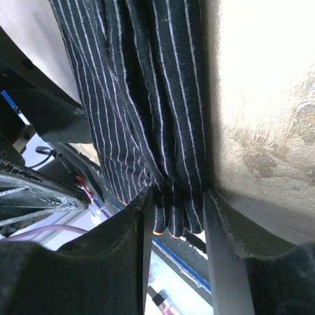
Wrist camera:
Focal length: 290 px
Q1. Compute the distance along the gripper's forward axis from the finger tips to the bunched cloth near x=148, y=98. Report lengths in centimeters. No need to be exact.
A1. 1 centimeter

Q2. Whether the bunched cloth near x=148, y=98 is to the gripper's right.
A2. No

